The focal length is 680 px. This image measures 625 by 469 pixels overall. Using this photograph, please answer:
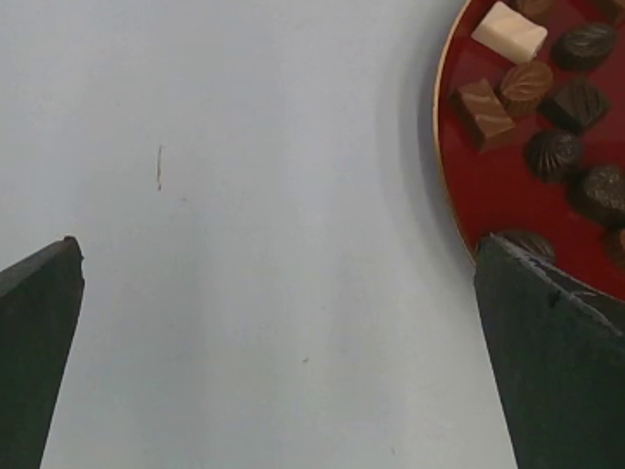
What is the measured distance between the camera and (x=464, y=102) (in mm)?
352

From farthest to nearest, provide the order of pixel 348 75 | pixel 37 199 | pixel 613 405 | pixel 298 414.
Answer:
pixel 348 75, pixel 37 199, pixel 298 414, pixel 613 405

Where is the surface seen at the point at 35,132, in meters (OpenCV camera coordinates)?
(-0.150, -0.055, 0.355)

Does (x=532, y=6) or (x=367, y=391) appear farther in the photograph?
(x=532, y=6)

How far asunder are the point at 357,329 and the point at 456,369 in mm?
50

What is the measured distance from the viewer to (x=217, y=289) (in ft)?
1.10

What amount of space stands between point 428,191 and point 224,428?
0.15 m

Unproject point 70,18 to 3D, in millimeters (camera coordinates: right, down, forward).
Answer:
(-141, -125, 377)

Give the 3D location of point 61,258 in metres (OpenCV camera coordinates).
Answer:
(-0.051, 0.005, 0.137)

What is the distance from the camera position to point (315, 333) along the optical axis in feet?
1.09

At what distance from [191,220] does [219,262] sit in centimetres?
2.6

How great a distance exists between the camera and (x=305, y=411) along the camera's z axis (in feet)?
1.05

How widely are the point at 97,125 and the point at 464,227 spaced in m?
0.20

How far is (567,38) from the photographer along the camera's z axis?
36.9cm

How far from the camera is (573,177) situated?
0.35 meters

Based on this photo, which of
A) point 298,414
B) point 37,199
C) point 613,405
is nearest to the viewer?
point 613,405

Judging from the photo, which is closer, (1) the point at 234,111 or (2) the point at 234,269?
(2) the point at 234,269

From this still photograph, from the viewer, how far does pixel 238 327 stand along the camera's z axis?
1.084 feet

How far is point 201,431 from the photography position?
0.32 m

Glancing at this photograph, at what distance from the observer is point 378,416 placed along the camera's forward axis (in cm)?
32.2

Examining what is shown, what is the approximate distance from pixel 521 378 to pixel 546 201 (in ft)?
0.80

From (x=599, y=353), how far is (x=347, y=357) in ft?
0.79

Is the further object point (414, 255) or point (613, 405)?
point (414, 255)
